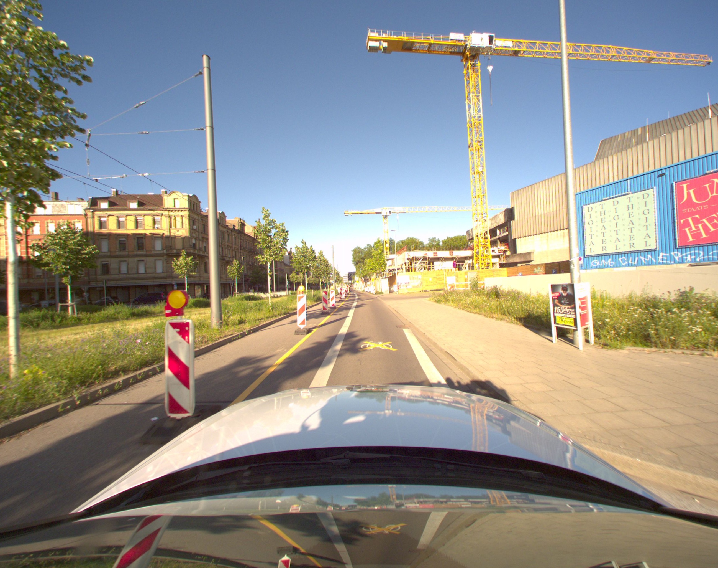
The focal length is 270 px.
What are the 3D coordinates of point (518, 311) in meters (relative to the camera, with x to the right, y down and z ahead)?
(5.11, 0.94, 8.90)

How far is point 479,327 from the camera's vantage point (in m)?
8.13

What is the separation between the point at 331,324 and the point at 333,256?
45012 mm

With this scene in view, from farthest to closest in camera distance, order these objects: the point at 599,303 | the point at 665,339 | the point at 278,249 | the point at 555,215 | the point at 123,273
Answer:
the point at 123,273
the point at 555,215
the point at 278,249
the point at 599,303
the point at 665,339

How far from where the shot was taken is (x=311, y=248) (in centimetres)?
2592

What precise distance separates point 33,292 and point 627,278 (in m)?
73.6

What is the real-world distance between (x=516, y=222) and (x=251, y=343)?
54787 millimetres

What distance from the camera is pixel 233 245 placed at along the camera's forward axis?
67040 mm

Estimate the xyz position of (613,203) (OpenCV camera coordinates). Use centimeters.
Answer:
(1965, -610, 2116)

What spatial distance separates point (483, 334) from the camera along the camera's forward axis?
7114 mm

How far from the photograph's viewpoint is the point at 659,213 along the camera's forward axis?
18.9 meters

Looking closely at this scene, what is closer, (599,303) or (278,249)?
(599,303)

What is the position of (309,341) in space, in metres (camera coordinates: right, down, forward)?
(-1.55, 1.66, 7.67)

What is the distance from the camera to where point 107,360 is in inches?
180

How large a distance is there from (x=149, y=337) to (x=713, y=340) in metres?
12.5

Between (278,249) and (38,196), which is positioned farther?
(278,249)

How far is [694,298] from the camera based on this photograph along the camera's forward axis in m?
6.16

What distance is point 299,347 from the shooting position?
6903 mm

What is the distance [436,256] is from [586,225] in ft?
103

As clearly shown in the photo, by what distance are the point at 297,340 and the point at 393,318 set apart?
5685 millimetres

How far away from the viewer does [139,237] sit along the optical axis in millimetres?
47173

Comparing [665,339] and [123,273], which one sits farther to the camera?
[123,273]

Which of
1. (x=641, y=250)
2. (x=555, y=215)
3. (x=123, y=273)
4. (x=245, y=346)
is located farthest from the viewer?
(x=123, y=273)
